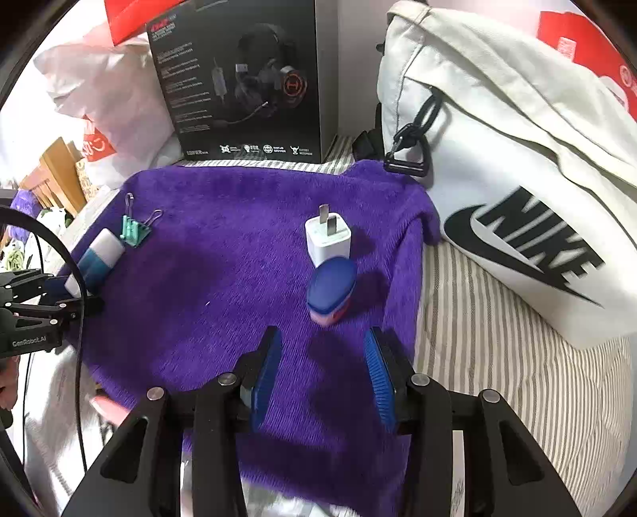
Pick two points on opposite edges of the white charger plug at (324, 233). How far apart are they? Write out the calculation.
Actual size ≈ 2.9 cm
Endpoints: (306, 239), (348, 227)
Apparent size = sqrt((348 - 306)^2 + (239 - 227)^2) = 44 px
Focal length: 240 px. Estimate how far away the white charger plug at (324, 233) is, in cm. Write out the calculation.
Depth = focal length * actual size / apparent size = 240 * 2.9 / 44 = 15.8 cm
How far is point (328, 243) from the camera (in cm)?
15.4
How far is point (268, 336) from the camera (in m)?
0.106
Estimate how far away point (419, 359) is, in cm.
14.0
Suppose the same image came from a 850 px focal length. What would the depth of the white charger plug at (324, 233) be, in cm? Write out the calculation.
Depth = focal length * actual size / apparent size = 850 * 2.9 / 44 = 56.0 cm
